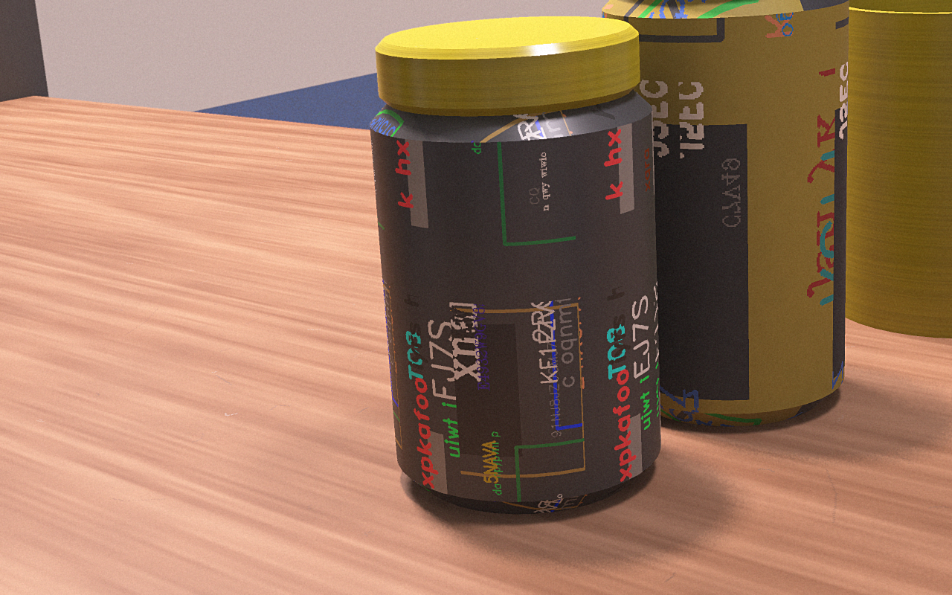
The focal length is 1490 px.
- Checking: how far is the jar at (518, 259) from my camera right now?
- Around 34 cm.
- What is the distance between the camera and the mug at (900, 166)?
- 46 cm or so.
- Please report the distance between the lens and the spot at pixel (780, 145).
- Depth: 38 cm.
